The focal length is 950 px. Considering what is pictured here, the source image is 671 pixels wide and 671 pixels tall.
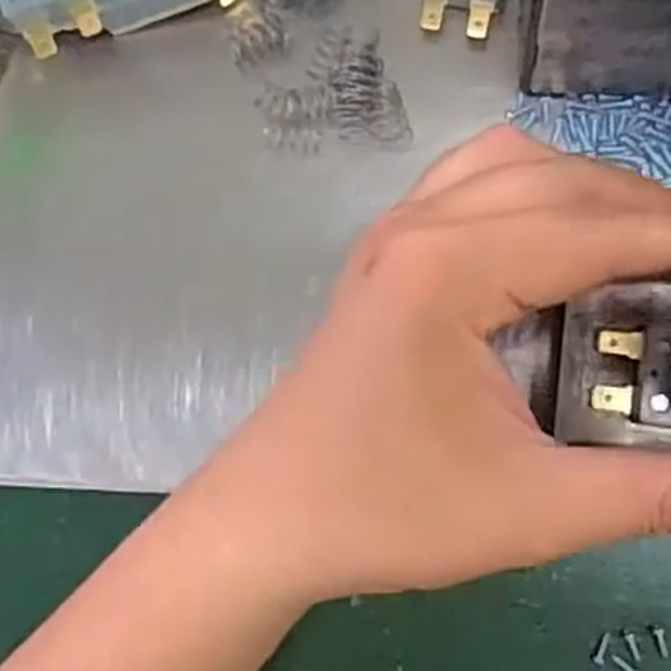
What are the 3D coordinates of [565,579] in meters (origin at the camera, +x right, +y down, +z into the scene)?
(0.072, 0.076, 0.299)

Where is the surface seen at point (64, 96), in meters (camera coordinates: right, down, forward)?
(-0.089, -0.079, 0.318)

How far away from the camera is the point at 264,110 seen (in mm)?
300

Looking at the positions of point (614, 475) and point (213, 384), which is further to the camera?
point (213, 384)

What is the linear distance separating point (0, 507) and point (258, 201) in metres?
0.134

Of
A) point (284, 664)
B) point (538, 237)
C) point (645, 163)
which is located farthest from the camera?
point (284, 664)

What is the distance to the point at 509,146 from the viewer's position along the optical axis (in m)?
0.244

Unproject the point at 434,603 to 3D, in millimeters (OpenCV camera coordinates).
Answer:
(32, 85, 306)

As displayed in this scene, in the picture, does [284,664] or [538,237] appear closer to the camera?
[538,237]

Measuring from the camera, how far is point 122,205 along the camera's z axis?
0.310m

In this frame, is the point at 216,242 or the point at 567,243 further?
the point at 216,242

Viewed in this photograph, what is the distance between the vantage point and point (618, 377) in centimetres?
25.4

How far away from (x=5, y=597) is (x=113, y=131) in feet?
0.513

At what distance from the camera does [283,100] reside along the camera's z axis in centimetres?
29.7

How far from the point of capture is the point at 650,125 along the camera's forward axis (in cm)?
28.2

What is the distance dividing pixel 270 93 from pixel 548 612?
7.27 inches

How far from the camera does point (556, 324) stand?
0.261 metres

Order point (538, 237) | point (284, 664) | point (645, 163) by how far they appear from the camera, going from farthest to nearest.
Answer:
point (284, 664) > point (645, 163) > point (538, 237)

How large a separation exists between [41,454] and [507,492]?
0.155m

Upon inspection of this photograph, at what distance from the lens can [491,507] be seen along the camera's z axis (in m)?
0.217

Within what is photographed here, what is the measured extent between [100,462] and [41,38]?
12.9 centimetres

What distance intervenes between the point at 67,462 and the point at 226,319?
0.214 feet

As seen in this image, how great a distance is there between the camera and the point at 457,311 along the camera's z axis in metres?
0.208
